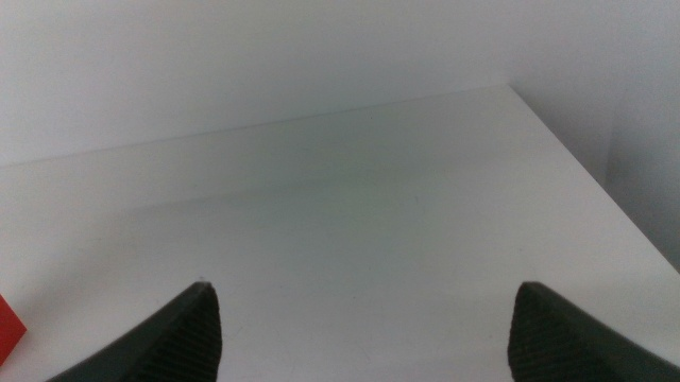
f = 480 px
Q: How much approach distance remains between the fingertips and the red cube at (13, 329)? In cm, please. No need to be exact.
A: 20 cm
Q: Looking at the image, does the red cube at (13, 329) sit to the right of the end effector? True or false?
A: False
